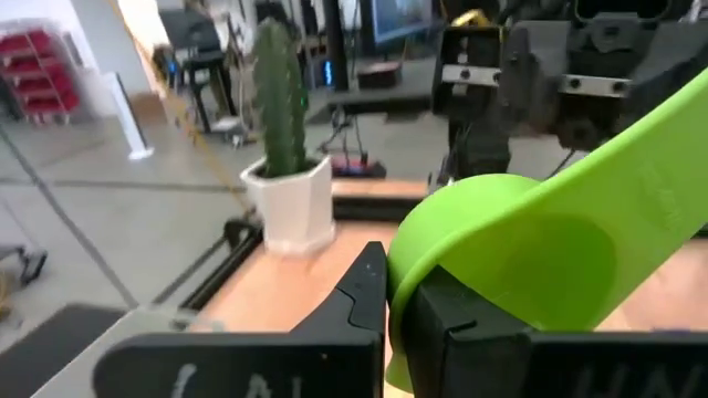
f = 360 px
viewer distance to the spot at pixel column 31, row 217 - 2.88 metres
distance camera to the spot at pixel column 105, row 138 - 4.96 metres
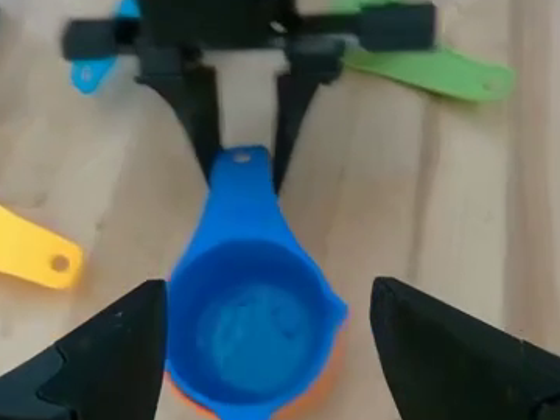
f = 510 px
viewer distance to the spot at pixel column 455, row 399 - 0.08 metres
distance camera to the spot at pixel column 175, row 213 - 0.31 metres
